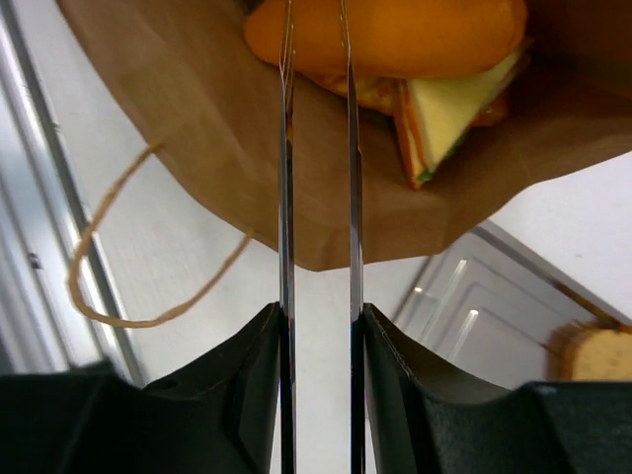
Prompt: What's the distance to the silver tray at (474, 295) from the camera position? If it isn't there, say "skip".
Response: It's about 449 mm away.

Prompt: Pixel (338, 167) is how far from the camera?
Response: It's 321 mm away.

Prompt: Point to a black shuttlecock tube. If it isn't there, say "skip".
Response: skip

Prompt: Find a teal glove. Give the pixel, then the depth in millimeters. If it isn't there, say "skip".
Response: skip

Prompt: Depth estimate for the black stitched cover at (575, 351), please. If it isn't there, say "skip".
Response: skip

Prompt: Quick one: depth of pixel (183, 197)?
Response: Around 373 mm.

